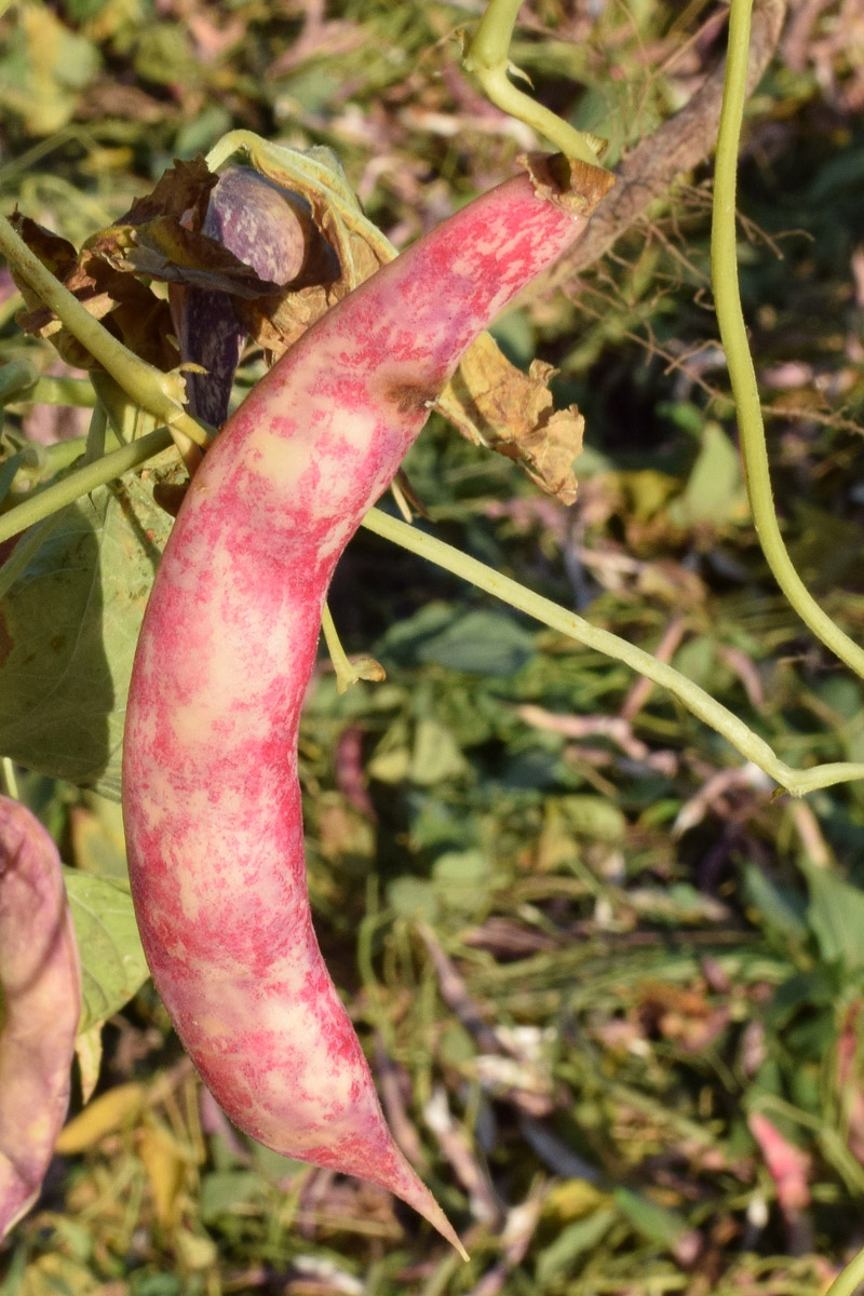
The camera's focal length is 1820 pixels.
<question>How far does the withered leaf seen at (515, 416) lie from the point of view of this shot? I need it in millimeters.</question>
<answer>230 millimeters</answer>
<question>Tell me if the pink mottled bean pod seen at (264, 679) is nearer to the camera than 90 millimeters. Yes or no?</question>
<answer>No</answer>
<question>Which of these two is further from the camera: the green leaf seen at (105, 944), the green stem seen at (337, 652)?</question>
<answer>The green leaf</answer>
